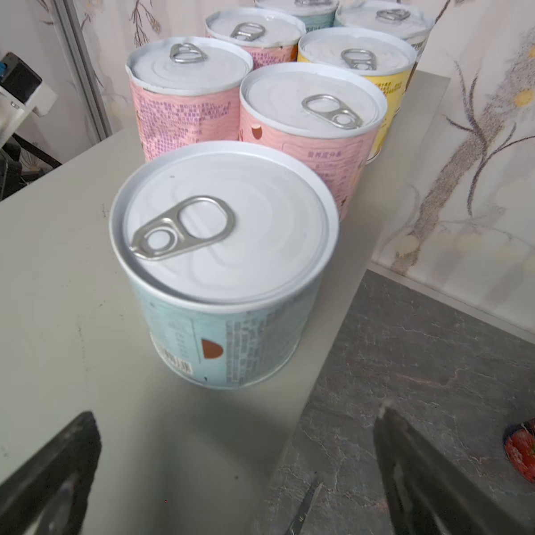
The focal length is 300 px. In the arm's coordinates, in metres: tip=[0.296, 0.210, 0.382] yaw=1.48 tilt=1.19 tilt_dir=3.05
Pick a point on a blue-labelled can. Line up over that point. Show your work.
Blue-labelled can: at (225, 265)
Going straight down, the gripper lands at: (232, 446)
Offset right in the image ≈ -0.002 m
Offset up in the image ≈ 0.034 m
Image right, in the arm's axes = (cos(yaw), sin(yaw)) = (cos(1.48), sin(1.48)) = (0.091, 0.996)
Image up, in the arm's axes = (-sin(yaw), cos(yaw)) = (-0.996, 0.091)
Move = offset right · image right + offset up · image up = -0.002 · (0.091, 0.996) + 0.034 · (-0.996, 0.091) = (-0.034, 0.001) m
Target = tip + move = (0.296, 0.210) + (-0.034, 0.001) = (0.262, 0.211) m
Length of the move = √((-0.034)² + 0.001²) = 0.034 m
Lined up already (within 0.02 m)? 0.034 ≥ 0.02, so no
